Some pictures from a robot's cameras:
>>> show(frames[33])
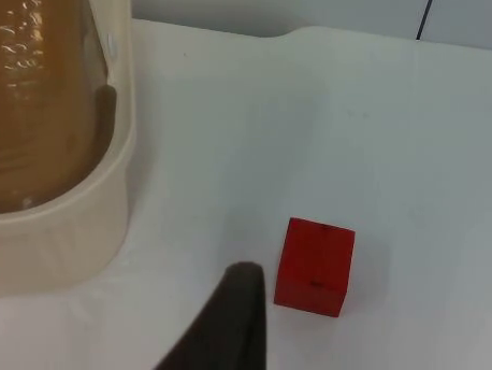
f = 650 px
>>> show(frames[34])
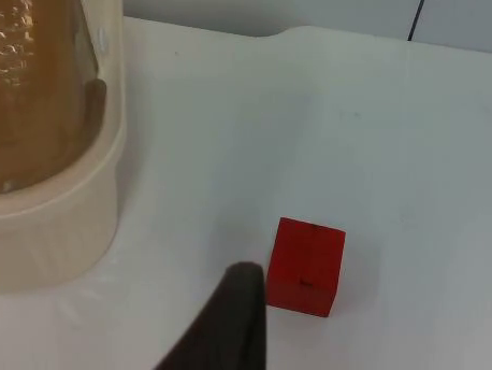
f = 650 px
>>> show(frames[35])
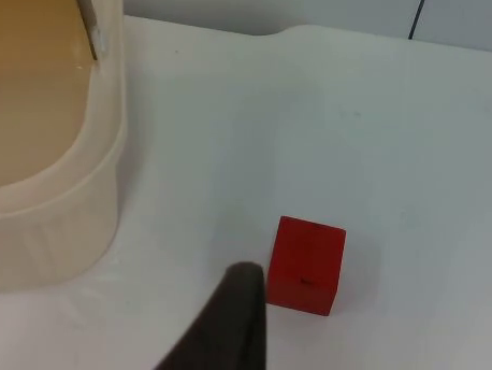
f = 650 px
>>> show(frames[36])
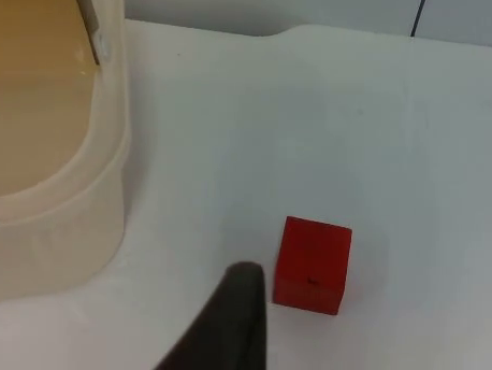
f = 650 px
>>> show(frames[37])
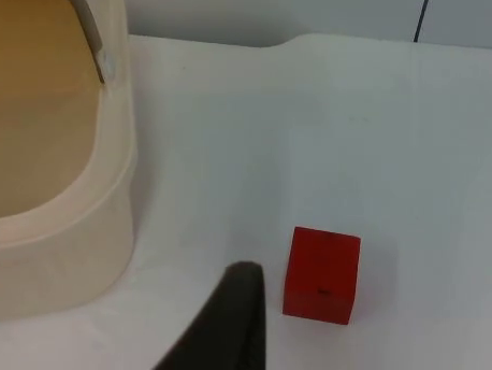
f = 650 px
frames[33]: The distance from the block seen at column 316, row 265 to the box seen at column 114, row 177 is 155 mm.
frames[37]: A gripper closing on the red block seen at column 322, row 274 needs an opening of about 50 mm.
